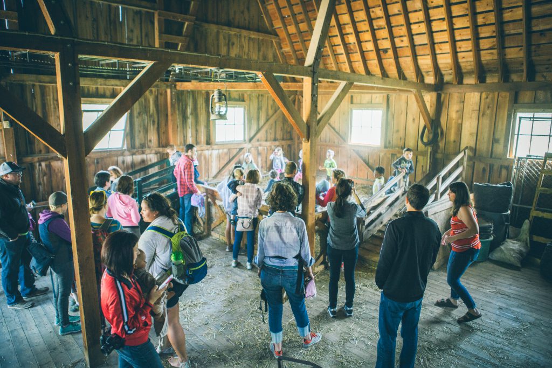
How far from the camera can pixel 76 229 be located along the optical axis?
348 cm

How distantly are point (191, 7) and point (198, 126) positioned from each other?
317cm

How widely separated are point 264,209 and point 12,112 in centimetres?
402

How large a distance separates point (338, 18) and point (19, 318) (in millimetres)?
8701

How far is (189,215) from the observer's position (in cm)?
727

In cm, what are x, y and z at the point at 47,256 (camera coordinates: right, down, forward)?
(-254, 81, 411)

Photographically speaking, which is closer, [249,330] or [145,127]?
[249,330]

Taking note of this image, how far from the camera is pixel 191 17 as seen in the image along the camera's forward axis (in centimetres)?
961

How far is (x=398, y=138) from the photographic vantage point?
10906 mm

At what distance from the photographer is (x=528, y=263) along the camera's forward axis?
675cm

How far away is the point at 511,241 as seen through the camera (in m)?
7.19

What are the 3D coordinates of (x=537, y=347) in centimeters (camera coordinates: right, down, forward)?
(295, 185, 418)

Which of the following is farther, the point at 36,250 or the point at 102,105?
the point at 102,105

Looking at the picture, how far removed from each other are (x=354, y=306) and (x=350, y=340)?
805mm

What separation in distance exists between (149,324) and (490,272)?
5944 millimetres

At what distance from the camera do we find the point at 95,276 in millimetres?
3670

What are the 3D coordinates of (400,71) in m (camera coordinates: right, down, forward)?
(3.20, -2.87, 9.51)

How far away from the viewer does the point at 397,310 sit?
10.5 feet

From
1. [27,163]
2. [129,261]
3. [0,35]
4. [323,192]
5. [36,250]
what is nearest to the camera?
[129,261]

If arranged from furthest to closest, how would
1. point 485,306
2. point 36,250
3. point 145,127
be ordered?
point 145,127 > point 485,306 > point 36,250

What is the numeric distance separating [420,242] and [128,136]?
27.4 feet

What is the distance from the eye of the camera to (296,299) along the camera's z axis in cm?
357
